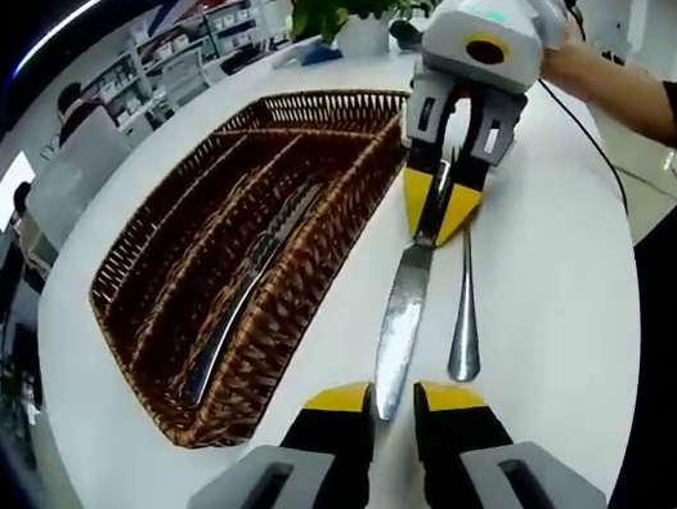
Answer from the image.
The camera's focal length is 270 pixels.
**If I'm looking through this camera, how far away is the point at (584,302)? (in centimeters) Round it. Answer in a sentence.**
It's about 13 cm away.

**Has the point at (243,227) got more than 10 cm of space between it and the camera? Write 1 for yes and 0 for no.**
1

**If I'm looking through this camera, how far away is the point at (515,434)? (in centimeters) Round it. Tell me briefly.**
10 cm or so.

**how far past the point at (568,411) is the point at (333,110), depth-wise
(in centimeters) Round it. Tell me briefly.**
Roughly 21 cm.

**How far off is the point at (593,362) from whoever took this picture? (in centimeters) Round it. Answer in a sentence.**
I'd estimate 11 cm.

**Say the depth of the point at (439,230). (in centimeters) Round it. Answer in a sentence.**
The point at (439,230) sits about 18 cm away.

